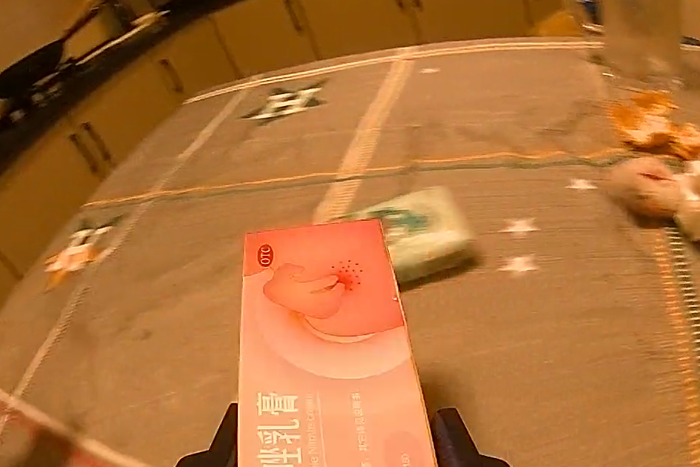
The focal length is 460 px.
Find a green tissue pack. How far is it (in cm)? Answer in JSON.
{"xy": [422, 232], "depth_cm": 23.5}
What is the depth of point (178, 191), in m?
0.40
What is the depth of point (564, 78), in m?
0.34
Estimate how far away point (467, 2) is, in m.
1.11
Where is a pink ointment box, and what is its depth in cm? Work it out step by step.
Location: (330, 378)
Edges: (236, 416), (418, 379)
Size in the image = sqrt((418 - 236)^2 + (416 - 379)^2) = 186 px
Real size: about 4.6 cm
Distance from the camera = focal length * real size / size in the image = 460 * 4.6 / 186 = 11.4 cm
